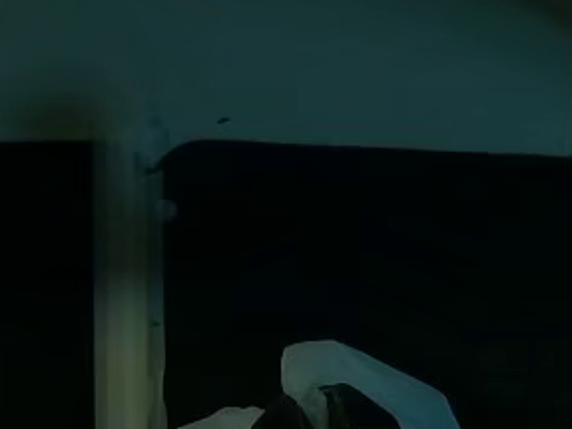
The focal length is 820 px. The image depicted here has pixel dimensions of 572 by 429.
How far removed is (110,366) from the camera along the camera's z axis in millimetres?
641

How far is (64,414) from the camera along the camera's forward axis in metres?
0.632

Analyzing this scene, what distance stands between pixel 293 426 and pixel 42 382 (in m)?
0.583

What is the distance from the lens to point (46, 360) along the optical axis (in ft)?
2.094

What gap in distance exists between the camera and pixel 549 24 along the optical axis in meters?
0.721

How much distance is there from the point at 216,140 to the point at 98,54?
0.402 feet

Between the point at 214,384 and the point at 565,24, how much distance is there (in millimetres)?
423

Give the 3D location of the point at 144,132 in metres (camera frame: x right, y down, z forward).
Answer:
(-0.117, -0.066, 0.676)

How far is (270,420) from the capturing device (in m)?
0.098

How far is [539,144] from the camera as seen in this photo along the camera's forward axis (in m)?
0.697

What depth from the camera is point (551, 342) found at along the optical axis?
2.170 ft

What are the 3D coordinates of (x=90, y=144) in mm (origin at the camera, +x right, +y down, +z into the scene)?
(-161, -56, 672)

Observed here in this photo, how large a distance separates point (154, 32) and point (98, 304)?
231 millimetres

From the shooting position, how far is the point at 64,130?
0.673 metres

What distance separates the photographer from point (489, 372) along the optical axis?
65.5 cm

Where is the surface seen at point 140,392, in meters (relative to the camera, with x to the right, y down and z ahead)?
(-0.117, 0.143, 0.640)

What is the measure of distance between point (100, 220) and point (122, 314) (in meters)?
0.079

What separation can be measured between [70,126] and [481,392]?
399mm
